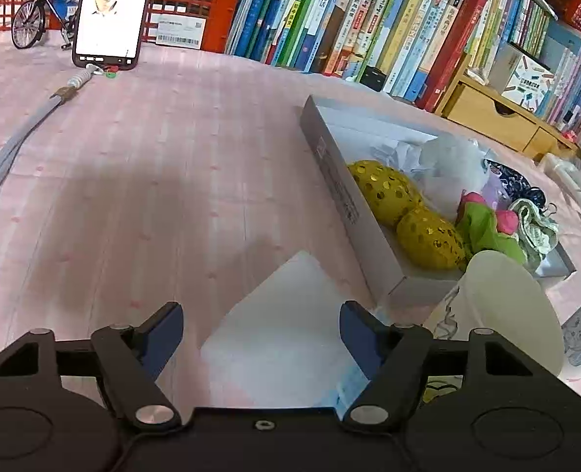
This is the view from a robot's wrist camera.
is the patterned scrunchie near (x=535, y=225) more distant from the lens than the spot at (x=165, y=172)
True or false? true
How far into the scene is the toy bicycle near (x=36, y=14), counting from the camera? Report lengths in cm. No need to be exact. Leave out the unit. 30
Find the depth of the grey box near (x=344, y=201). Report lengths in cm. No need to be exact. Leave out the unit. 28
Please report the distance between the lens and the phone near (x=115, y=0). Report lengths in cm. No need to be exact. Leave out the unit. 30
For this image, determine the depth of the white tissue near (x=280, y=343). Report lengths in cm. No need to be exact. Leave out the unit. 20
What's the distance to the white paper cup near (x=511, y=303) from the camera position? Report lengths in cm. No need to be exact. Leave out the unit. 18
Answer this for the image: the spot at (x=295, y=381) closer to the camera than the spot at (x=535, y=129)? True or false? true
